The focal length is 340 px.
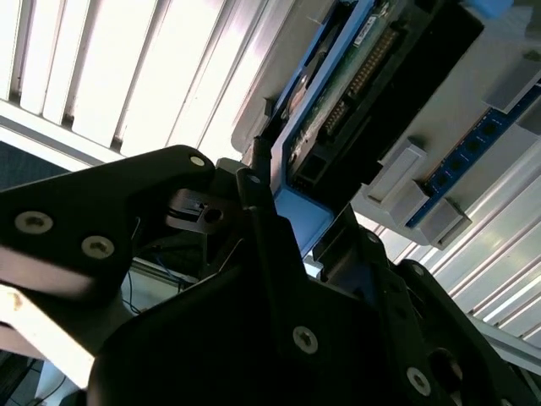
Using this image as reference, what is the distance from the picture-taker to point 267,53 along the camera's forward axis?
0.234 metres

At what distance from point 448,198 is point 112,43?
0.288 meters

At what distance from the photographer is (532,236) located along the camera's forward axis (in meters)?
0.308

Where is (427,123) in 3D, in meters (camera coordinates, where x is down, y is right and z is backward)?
(-0.058, 0.118, -0.249)

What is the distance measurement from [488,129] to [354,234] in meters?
0.182

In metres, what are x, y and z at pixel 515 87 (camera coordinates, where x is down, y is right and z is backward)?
(-0.076, 0.164, -0.221)

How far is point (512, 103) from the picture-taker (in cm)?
22.0

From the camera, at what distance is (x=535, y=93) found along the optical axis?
214 mm

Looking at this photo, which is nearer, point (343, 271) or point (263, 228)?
point (263, 228)

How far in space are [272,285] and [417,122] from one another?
0.730 feet

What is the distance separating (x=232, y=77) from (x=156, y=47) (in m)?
0.056

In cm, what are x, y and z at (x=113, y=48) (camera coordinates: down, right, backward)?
(-10.8, -11.0, -23.4)

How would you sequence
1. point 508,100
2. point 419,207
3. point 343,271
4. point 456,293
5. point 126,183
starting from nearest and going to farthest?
1. point 126,183
2. point 343,271
3. point 508,100
4. point 419,207
5. point 456,293

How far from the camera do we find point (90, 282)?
6.0cm

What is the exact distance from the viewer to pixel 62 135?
268 millimetres

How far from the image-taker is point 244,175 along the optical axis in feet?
0.374

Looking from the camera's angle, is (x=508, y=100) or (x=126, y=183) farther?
(x=508, y=100)

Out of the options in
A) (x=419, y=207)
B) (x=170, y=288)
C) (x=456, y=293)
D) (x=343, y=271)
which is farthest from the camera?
(x=170, y=288)

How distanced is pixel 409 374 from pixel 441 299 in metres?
0.046

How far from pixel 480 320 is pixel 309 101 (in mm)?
366

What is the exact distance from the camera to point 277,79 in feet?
0.779

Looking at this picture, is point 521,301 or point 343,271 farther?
point 521,301

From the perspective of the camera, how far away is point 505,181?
279 millimetres
